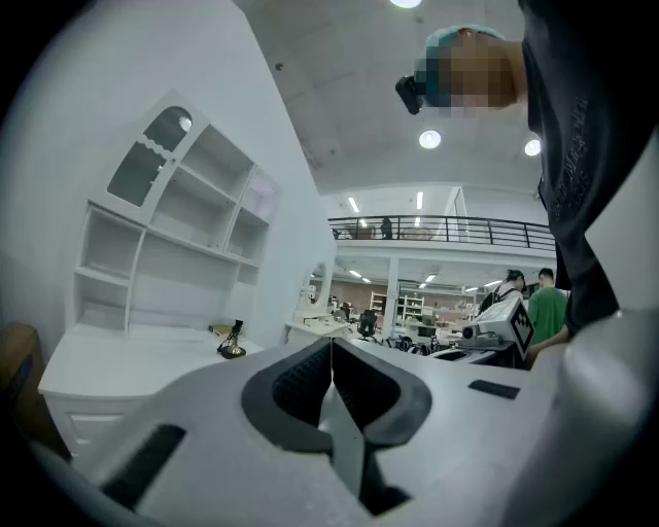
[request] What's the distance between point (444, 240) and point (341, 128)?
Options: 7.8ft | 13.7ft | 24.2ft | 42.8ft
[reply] 13.7ft
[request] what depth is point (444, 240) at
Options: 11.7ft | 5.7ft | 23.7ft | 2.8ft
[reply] 11.7ft
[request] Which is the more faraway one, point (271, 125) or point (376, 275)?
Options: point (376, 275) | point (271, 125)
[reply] point (376, 275)
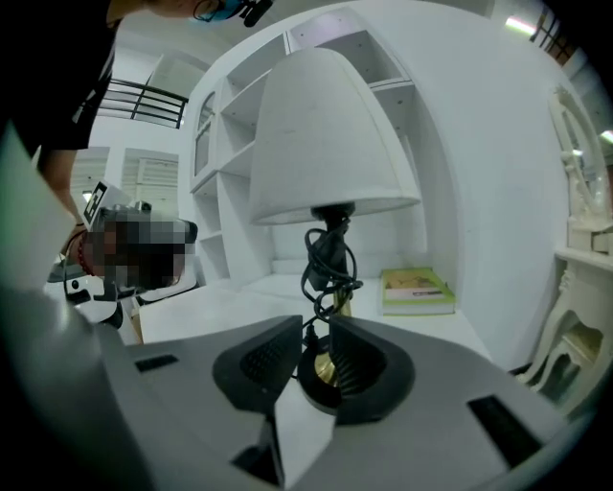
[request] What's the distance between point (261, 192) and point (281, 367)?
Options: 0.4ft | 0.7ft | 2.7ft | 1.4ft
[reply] 0.4ft
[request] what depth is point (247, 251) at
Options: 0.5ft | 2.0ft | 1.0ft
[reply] 2.0ft
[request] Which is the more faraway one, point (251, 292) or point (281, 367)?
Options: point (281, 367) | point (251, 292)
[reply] point (251, 292)
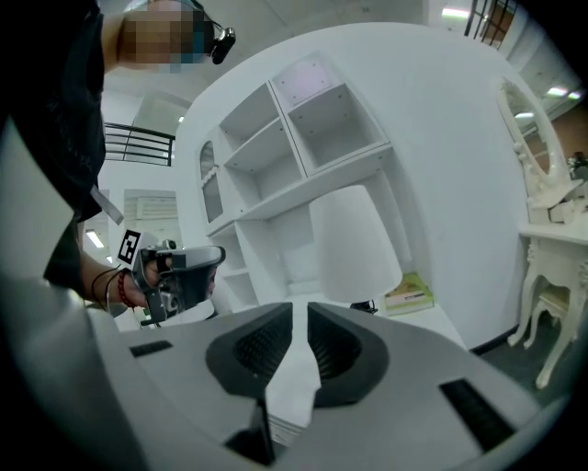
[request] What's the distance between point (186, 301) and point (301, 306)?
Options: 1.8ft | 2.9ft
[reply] 1.8ft
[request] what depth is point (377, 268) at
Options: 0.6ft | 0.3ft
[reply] 0.6ft
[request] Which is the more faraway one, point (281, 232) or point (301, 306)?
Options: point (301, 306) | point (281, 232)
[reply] point (281, 232)
